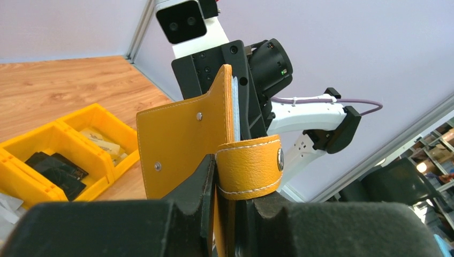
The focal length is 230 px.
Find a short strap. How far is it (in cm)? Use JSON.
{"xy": [249, 167], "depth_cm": 8.7}
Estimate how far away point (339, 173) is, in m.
0.879
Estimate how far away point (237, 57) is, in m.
0.214
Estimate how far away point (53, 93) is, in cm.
64.2
